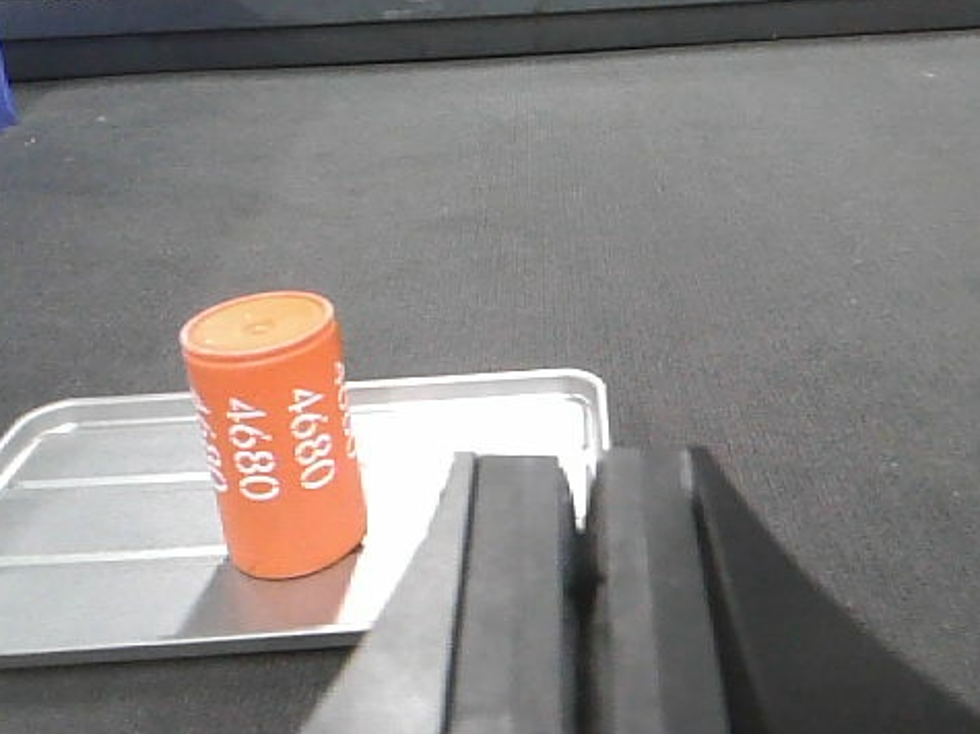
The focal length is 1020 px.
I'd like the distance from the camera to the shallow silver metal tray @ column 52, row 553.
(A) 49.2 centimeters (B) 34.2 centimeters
(B) 34.2 centimeters
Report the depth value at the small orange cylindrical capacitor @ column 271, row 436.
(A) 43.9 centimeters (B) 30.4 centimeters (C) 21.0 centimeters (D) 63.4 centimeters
(B) 30.4 centimeters
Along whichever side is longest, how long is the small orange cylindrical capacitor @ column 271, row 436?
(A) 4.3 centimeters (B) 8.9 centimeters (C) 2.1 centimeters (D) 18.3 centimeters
(B) 8.9 centimeters
